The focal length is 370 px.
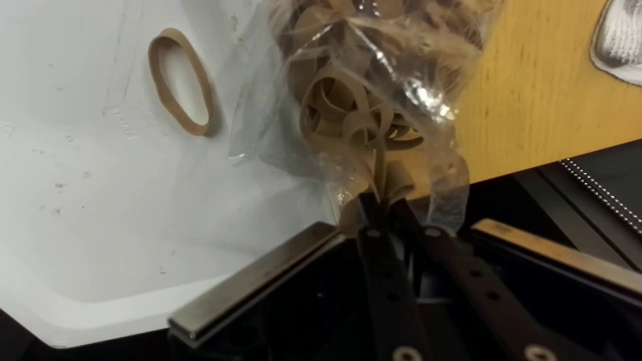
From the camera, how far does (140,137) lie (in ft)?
0.696

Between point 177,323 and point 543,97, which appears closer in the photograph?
point 177,323

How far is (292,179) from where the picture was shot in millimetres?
233

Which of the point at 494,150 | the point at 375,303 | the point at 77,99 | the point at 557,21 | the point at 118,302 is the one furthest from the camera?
the point at 494,150

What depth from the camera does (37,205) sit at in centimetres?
23.4

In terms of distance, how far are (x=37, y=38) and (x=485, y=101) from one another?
364 mm

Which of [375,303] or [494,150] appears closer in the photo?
[375,303]

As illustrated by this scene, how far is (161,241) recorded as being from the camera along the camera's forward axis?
10.22 inches

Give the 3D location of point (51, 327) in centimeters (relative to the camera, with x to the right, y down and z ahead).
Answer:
(-21.9, 11.9, 30.1)

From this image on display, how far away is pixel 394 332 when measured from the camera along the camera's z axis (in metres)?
0.075

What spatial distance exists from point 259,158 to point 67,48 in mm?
110

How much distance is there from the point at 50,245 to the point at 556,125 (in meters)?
0.477

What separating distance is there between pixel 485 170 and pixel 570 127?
0.096 metres

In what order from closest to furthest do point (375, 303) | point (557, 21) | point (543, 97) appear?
point (375, 303), point (557, 21), point (543, 97)

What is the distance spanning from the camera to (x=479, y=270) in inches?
3.82

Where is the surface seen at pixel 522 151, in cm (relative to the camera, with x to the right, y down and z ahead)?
(22.9, -3.4, 41.6)

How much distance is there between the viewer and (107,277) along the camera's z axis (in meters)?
0.276

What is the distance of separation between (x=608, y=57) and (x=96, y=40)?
425mm

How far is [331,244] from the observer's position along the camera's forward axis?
0.393 ft

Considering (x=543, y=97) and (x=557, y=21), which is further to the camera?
(x=543, y=97)

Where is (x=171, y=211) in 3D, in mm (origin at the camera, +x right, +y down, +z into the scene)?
(-99, 20, 245)

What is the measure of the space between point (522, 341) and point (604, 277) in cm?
4.5

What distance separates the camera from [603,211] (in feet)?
1.361
